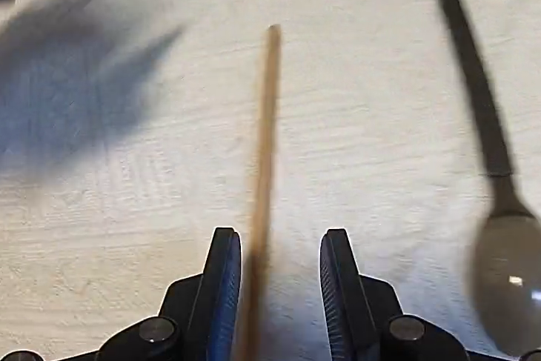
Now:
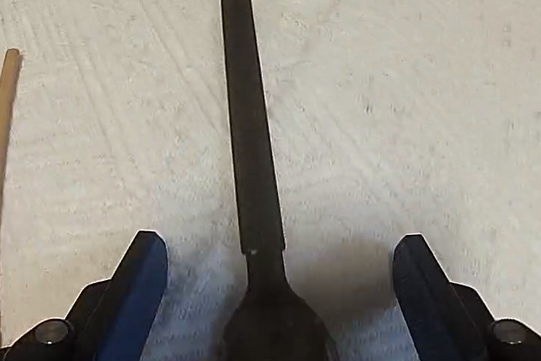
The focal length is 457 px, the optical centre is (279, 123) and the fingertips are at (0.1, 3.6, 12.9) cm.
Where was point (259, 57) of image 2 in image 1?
[473, 36]
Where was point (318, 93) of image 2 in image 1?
[520, 64]
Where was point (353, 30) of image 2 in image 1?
[537, 19]
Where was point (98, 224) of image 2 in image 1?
[367, 155]
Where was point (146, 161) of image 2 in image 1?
[398, 109]
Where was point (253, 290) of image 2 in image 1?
[499, 203]
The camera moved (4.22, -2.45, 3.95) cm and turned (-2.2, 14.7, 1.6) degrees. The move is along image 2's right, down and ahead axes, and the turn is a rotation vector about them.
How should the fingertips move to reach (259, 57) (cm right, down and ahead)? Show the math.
Same point in image 1: (473, 36)
Lens distortion: too large to triangulate
Estimated depth ≈ 16.2 cm
Right of the camera = (x - centre x) × depth / focal length = (259 - 279) × 16.2 / 457 = -0.7 cm
Down from the camera = (y - centre y) × depth / focal length = (57 - 123) × 16.2 / 457 = -2.3 cm
Offset = (right, down, depth) - fingertips = (-0.7, -2.3, 16.2) - (0.1, 3.6, 12.9) = (-0.8, -5.9, 3.3) cm
Between the fingers? no
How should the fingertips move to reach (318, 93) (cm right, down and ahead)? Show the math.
Same point in image 1: (520, 64)
Lens distortion: too large to triangulate
Estimated depth ≈ 15.7 cm
Right of the camera = (x - centre x) × depth / focal length = (318 - 279) × 15.7 / 457 = 1.3 cm
Down from the camera = (y - centre y) × depth / focal length = (93 - 123) × 15.7 / 457 = -1.0 cm
Offset = (right, down, depth) - fingertips = (1.3, -1.0, 15.7) - (0.1, 3.6, 12.9) = (1.2, -4.6, 2.8) cm
Between the fingers? no
